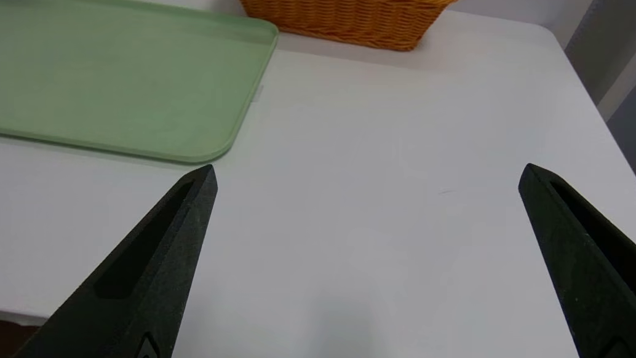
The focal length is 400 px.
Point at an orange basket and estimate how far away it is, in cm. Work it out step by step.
Pixel: (341, 1)
Opposite edges: (245, 11), (442, 11)
Apparent size = 442 - 245 = 197 px
Real size ~ 24.4 cm
Depth = focal length * real size / apparent size = 400 * 24.4 / 197 = 49.5 cm
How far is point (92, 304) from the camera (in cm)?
7.1
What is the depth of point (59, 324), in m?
0.067
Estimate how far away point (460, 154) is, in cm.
39.5
